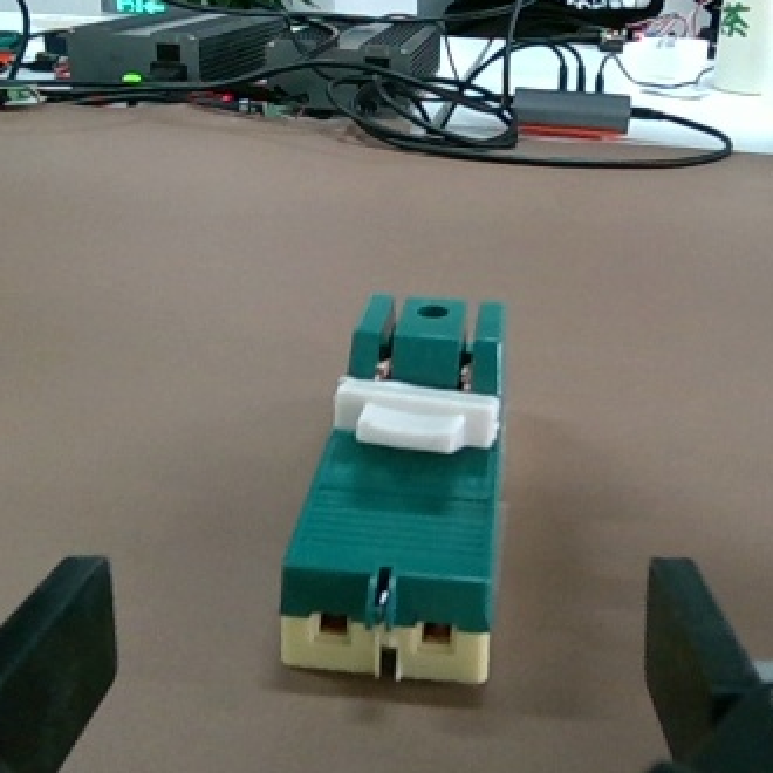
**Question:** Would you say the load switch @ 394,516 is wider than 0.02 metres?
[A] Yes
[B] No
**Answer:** [A] Yes

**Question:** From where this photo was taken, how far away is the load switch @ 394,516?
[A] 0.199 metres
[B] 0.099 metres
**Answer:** [A] 0.199 metres

